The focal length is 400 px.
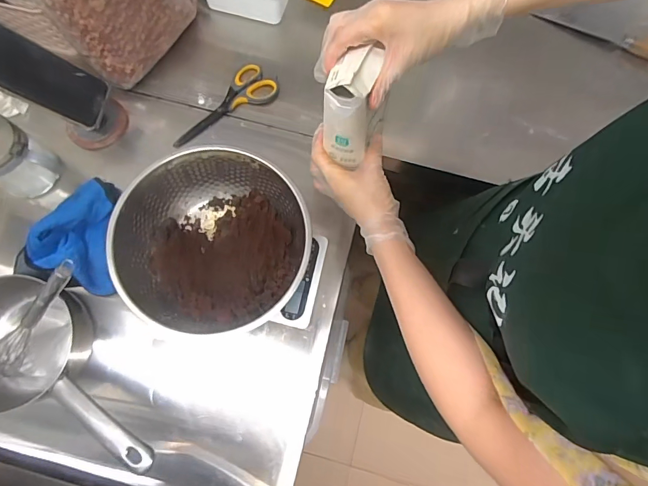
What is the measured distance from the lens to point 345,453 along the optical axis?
1279 mm

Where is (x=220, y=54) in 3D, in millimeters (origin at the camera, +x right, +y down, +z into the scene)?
(-200, -366, 767)

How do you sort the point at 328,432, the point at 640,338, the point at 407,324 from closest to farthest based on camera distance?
the point at 640,338
the point at 407,324
the point at 328,432

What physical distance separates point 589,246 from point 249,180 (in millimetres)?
414

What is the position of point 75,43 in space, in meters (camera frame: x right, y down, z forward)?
(-0.354, -0.285, 0.558)

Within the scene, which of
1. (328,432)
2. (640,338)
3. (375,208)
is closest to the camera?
(640,338)

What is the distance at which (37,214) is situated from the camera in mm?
648

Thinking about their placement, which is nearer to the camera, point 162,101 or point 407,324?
point 407,324

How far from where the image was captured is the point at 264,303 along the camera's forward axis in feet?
1.688

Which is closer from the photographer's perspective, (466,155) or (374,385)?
(466,155)

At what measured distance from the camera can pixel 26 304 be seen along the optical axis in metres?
0.562

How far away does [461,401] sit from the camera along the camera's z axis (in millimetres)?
344

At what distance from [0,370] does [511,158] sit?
0.806 m

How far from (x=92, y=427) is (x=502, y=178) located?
661 mm

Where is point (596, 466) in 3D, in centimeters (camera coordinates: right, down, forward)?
(15.3, 12.5, 23.5)

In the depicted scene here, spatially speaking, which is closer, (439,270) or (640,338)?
(640,338)

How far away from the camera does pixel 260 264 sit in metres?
0.511

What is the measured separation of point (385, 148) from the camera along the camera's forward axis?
25.81 inches

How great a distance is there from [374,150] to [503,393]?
0.977 feet

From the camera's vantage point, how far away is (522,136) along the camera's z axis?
682 mm

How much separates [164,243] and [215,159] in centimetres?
13.5

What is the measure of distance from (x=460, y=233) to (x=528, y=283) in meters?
0.222

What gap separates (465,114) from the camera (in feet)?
2.347
